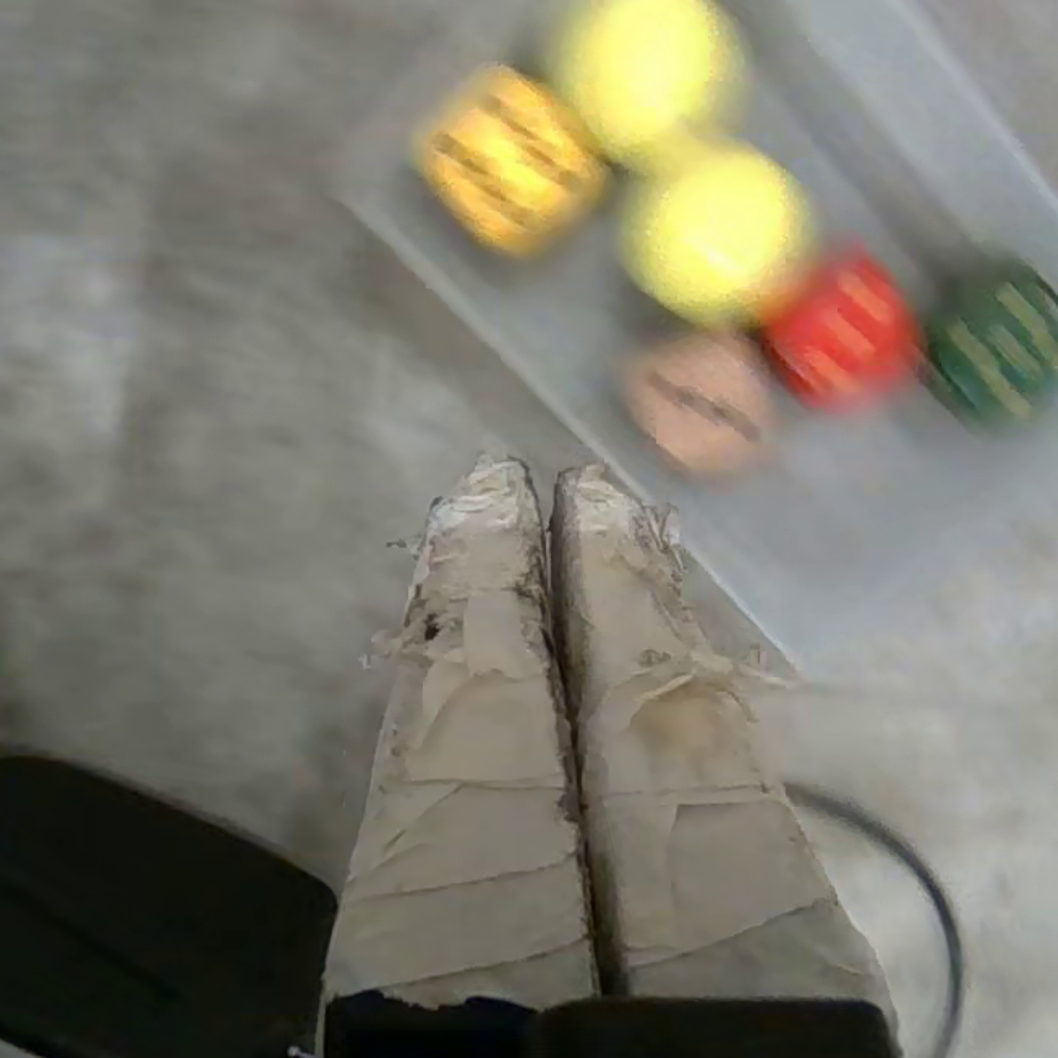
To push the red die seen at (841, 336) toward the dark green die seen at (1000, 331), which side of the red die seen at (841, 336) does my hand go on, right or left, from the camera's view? Left
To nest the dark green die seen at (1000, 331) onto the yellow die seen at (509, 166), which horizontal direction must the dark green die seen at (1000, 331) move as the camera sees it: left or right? Left
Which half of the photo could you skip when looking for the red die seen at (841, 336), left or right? Left
